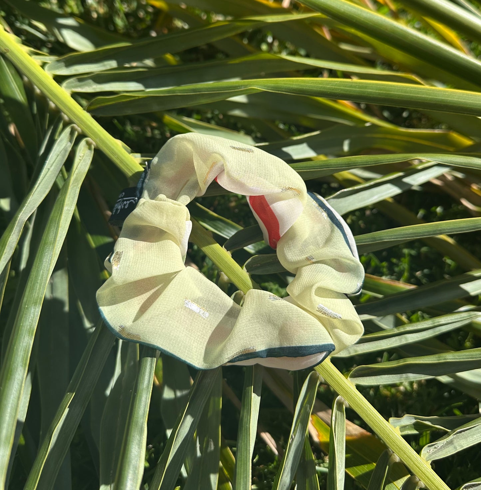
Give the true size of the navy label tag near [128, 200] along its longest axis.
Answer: 0.028 meters
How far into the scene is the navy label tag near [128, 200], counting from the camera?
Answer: 0.253 meters
